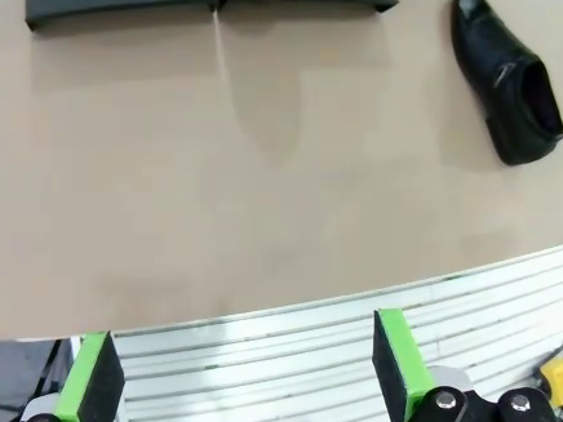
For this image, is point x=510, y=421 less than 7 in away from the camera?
Yes
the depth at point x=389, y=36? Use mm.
Estimated at 591 mm.
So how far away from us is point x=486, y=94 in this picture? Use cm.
About 58.1 cm.
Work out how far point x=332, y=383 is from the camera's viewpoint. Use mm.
648 mm or so.
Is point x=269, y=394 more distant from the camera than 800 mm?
No
